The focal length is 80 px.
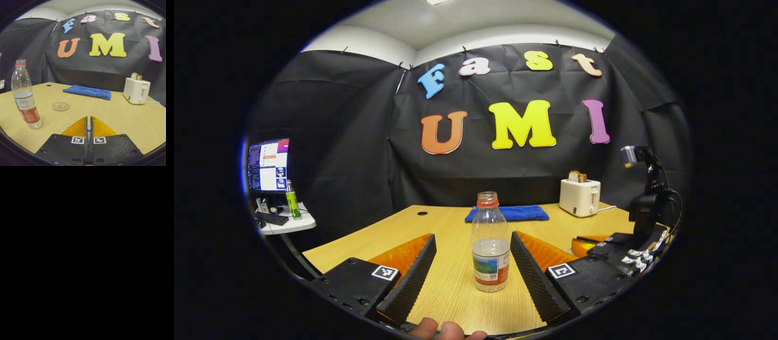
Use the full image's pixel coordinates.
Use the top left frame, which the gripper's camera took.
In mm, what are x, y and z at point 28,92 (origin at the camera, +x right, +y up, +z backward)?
(-138, -26, -145)

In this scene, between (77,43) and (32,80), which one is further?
(32,80)

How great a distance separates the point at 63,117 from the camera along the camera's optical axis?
0.230 meters

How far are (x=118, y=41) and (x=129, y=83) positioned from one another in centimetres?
45.3

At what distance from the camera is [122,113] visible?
0.258 m

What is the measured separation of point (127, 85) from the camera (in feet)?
1.509

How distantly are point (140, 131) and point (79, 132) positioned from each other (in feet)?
0.691

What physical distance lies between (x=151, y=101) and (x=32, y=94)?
2.200 feet

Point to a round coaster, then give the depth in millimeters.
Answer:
(61, 106), 313 millimeters

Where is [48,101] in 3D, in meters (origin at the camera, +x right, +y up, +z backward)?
(-0.186, -0.111, -0.350)

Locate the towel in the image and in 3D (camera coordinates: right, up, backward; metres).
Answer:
[87,92], at (0.032, -0.071, -0.500)

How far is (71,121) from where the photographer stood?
0.213 metres

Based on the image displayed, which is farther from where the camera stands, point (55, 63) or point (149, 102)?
point (55, 63)

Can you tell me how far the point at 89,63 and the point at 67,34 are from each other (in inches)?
25.24

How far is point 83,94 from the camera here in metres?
0.498

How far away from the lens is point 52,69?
88.5 centimetres

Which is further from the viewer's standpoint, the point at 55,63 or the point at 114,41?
the point at 55,63

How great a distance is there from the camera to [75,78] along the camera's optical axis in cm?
75.2

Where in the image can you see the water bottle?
(25, 94)

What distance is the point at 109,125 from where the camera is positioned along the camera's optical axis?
0.193 m
